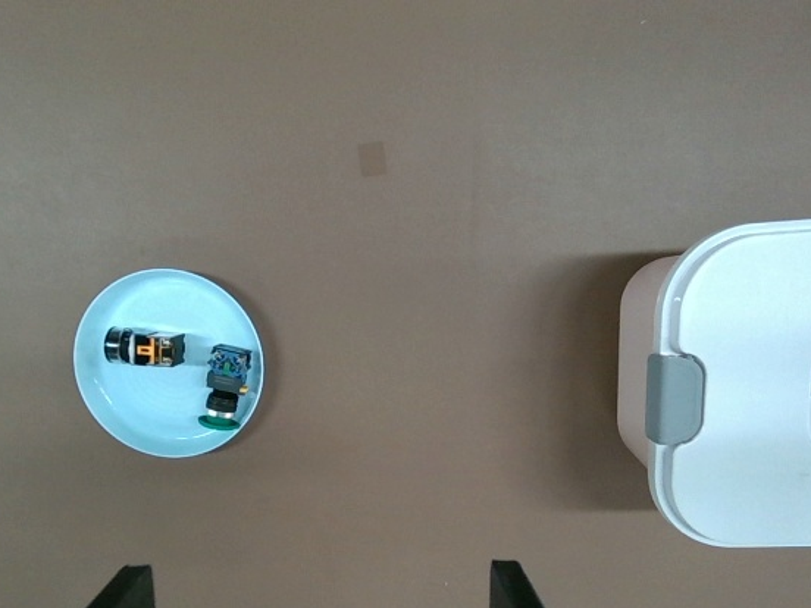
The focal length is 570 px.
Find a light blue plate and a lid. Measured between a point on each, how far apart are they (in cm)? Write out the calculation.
Light blue plate: at (149, 407), depth: about 56.6 cm
Lid: at (736, 419), depth: about 39.7 cm
Offset in the image plane: about 47.6 cm
Depth offset = 56.6 - 39.7 = 16.9 cm
Straight-line distance = sqrt(offset in the image plane^2 + depth offset^2) = sqrt(47.6^2 + 16.9^2) = 50.5 cm
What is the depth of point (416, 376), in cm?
55.7
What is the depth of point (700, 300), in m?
0.383
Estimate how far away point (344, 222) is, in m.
0.535
